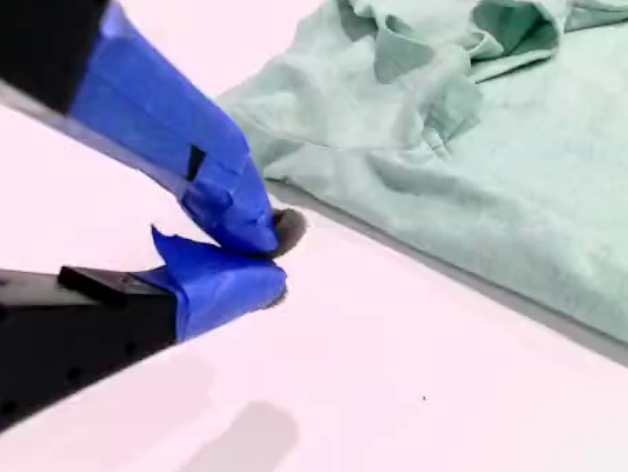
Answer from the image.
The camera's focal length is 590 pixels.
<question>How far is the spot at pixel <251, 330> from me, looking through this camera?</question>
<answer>About 16.7 cm.</answer>
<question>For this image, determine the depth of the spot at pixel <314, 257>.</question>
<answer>About 18.6 cm.</answer>
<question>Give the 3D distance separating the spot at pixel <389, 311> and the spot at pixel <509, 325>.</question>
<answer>About 3.2 cm.</answer>
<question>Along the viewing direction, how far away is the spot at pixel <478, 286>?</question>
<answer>About 16.4 cm.</answer>
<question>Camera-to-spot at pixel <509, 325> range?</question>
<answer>About 15.1 cm.</answer>
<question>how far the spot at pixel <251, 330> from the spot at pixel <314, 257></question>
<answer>About 3.4 cm.</answer>
